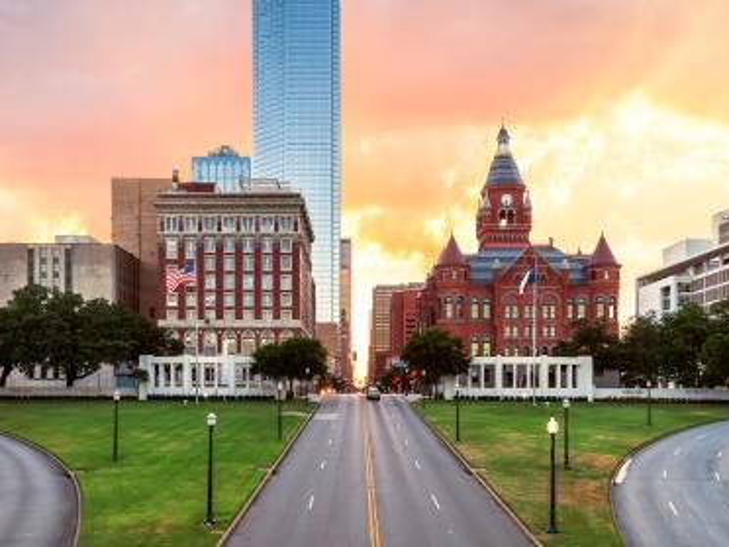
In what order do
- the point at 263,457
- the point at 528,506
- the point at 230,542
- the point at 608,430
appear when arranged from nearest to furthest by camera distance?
the point at 230,542 < the point at 528,506 < the point at 263,457 < the point at 608,430

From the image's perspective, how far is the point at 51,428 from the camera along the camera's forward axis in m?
78.8

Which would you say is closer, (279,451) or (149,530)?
(149,530)

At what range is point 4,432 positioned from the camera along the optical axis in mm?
77203

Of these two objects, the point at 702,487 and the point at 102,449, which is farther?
the point at 102,449

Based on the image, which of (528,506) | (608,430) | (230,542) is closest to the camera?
(230,542)

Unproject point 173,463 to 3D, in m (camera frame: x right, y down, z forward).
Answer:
(-11.19, 11.14, 57.70)

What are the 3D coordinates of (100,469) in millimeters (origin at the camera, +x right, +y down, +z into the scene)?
(-14999, 11158, 56156)

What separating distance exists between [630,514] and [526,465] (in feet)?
45.5

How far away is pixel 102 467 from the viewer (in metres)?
56.9

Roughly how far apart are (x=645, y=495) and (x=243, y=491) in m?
20.1

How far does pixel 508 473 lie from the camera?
54.8 meters

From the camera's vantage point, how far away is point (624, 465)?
58.4 meters

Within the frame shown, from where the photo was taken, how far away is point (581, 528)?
40609 mm

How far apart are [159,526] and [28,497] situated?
11.2m

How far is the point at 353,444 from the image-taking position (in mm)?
69654

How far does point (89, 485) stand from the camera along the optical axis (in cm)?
5083

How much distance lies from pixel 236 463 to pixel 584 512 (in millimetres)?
22324

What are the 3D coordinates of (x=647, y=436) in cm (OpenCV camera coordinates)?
(2126, 1221, 7321)

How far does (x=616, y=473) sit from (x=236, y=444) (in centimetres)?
2607

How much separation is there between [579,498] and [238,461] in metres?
21.3

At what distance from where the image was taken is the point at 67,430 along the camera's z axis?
77.0 metres

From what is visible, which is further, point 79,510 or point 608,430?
point 608,430
